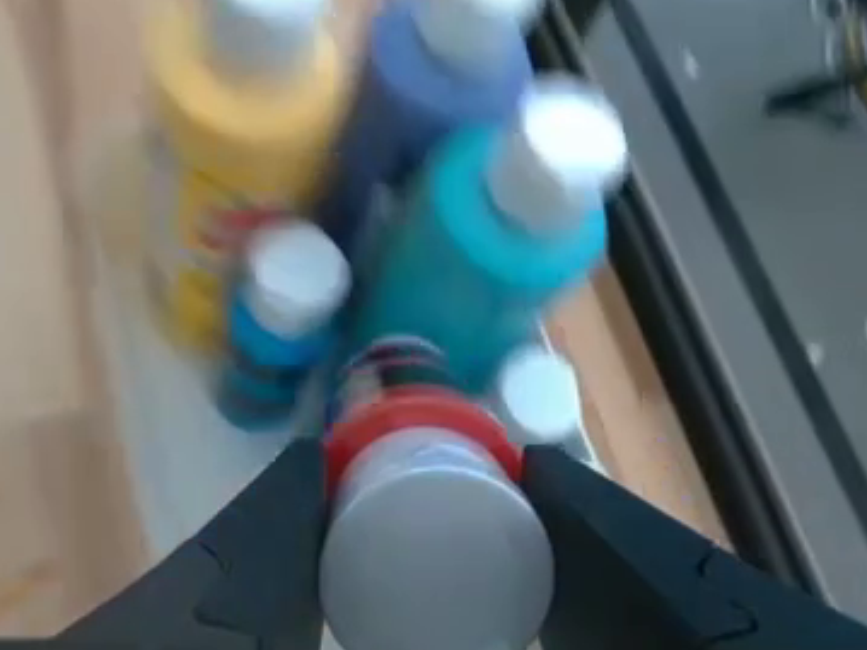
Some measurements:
the white cap at (561, 155) grasp width: 2.9 cm
Euclidean distance the blue bottle at (493, 242) to the white cap at (561, 155): 2.6 cm
depth at the blue bottle at (493, 242): 19.1 cm
the yellow bottle at (245, 56) range from camera: 18.6 cm
